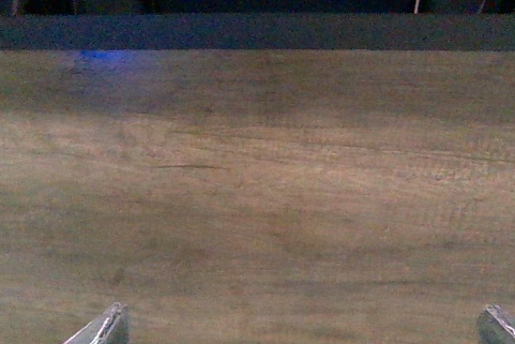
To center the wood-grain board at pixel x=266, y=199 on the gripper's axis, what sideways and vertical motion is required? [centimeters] left by 0.9, down by 12.7
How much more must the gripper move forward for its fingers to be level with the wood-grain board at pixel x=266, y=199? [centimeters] 31.6
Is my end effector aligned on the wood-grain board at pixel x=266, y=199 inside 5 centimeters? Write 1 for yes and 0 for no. 0
